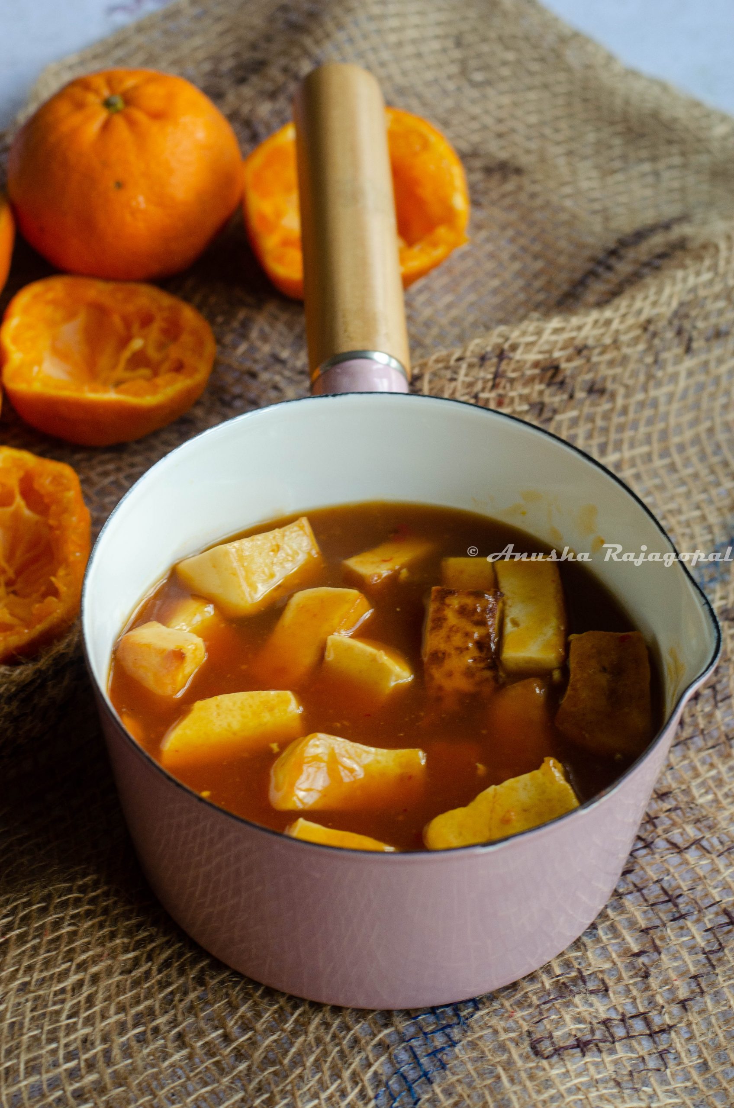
Q: If I'm looking through this camera, how far away is the pan of orange tofu at (385, 681) in centimetres? Format: JSON
A: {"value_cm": 37.6}
Q: If I'm looking through this camera, how far away is the halved orange at (411, 185) in centimetres? Format: JSON
A: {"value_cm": 54.5}
Q: If I'm looking through this camera, how far away is the browned tofu cube at (608, 693) in centimetres? Format: JSON
A: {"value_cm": 37.2}
Q: If I'm looking through this camera, how far away is the tofu cube at (345, 776) in centimetres? Format: JSON
A: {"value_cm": 35.4}
Q: If I'm looking through this camera, how far away is the point at (429, 488) in centimetres? Format: JSON
A: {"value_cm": 42.5}
Q: If I'm looking through this camera, how far away is the point at (628, 570) in centimetres? Format: JSON
A: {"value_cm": 39.3}
Q: From the camera, how far is the whole orange at (123, 175) in centimetres? Format: JSON
A: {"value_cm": 50.0}
